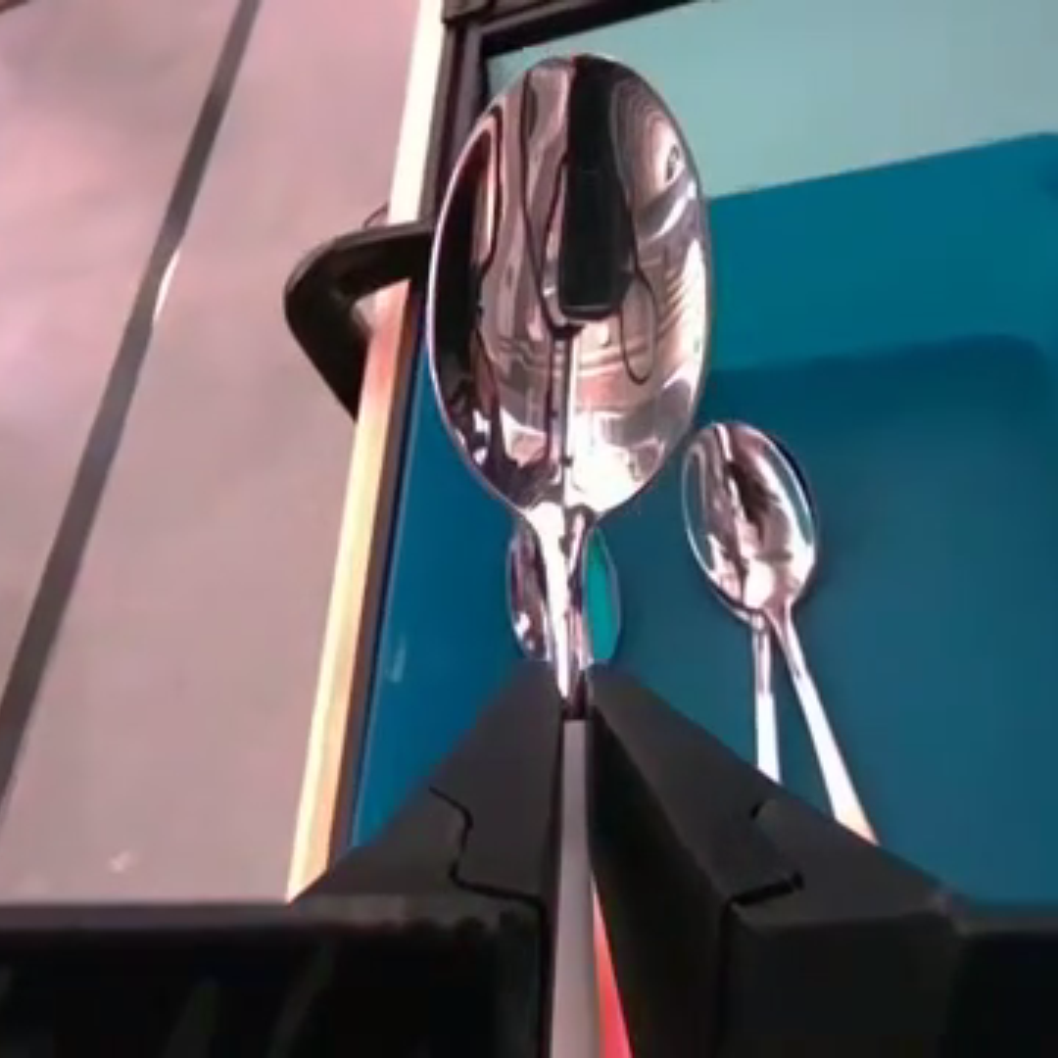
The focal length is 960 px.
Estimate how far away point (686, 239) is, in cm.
11.2
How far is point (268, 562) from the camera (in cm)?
145.9
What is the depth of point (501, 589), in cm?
29.7
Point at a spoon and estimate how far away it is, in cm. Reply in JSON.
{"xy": [571, 251], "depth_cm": 11.2}
